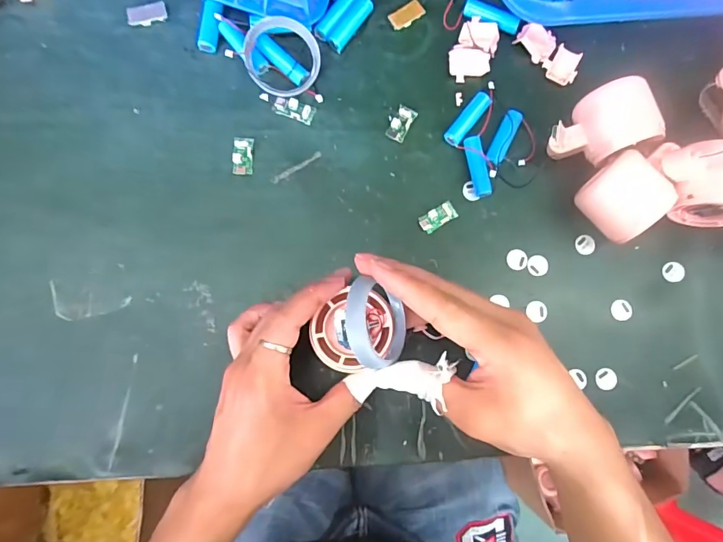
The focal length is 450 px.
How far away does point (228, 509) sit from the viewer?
0.281 metres

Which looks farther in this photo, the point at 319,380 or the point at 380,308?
the point at 319,380

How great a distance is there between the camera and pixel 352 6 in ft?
1.215

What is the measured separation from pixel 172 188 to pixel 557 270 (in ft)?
1.025

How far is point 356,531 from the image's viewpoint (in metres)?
0.445

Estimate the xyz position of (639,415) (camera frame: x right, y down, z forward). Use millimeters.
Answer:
(217, 112, 332)

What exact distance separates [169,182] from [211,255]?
6.6 cm

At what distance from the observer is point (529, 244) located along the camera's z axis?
14.09 inches

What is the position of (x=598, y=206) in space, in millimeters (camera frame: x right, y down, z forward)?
(181, -49, 328)

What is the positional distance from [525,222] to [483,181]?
0.160ft

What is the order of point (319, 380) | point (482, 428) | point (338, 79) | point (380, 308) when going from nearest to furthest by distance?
point (482, 428), point (380, 308), point (319, 380), point (338, 79)

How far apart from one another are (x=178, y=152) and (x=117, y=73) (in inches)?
3.24

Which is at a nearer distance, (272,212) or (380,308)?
(380,308)

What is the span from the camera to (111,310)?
35.8 centimetres

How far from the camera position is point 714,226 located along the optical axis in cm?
33.5

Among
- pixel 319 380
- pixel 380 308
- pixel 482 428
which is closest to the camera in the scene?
pixel 482 428

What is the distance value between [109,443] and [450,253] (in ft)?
0.944

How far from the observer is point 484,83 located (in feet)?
1.215

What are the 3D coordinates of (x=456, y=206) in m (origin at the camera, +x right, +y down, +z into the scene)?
(0.078, -0.053, 0.362)

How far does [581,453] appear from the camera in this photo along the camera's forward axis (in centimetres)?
25.0

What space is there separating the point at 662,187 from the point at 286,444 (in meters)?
0.315

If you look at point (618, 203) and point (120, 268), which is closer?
point (618, 203)

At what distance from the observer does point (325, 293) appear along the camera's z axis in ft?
0.967
